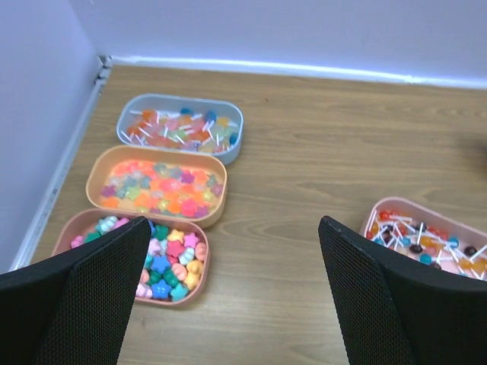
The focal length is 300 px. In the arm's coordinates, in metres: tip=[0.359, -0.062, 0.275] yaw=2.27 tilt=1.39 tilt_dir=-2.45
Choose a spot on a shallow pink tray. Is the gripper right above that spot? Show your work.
Shallow pink tray: at (84, 222)
Going straight down, the gripper lands at: (238, 301)
Offset right in the image ≈ -0.206 m
Offset up in the image ≈ 0.095 m
Image right, in the arm's axes = (cos(yaw), sin(yaw)) = (cos(2.27), sin(2.27)) = (-0.644, 0.765)
Image up, in the arm's axes = (-sin(yaw), cos(yaw)) = (-0.765, -0.644)
Move = offset right × image right + offset up × image up = -0.206 × (-0.644, 0.765) + 0.095 × (-0.765, -0.644) = (0.060, -0.219) m
New position = tip + move = (0.359, -0.062) + (0.060, -0.219) = (0.419, -0.281) m
Length of the move = √(0.060² + (-0.219)²) = 0.227 m
Lined up (within 0.02 m)? 0.227 ≥ 0.02, so no
